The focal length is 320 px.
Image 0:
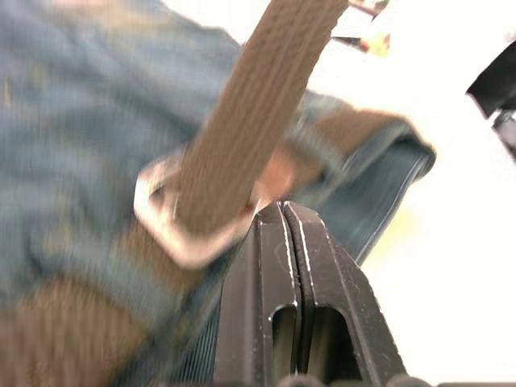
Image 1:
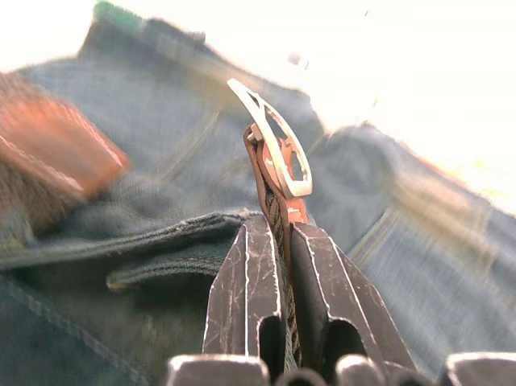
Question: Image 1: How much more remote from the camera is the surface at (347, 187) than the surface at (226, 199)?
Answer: About 6.1cm.

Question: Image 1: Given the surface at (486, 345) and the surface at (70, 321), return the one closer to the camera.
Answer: The surface at (70, 321) is nearer.

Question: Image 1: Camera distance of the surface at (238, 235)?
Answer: The surface at (238, 235) sits about 8.1cm away.

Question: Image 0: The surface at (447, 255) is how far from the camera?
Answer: Approximately 18.8cm.

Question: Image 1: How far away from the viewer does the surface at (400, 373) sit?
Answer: 5.2cm or so.

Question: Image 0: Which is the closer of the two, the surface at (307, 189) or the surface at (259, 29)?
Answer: The surface at (259, 29) is the nearer one.

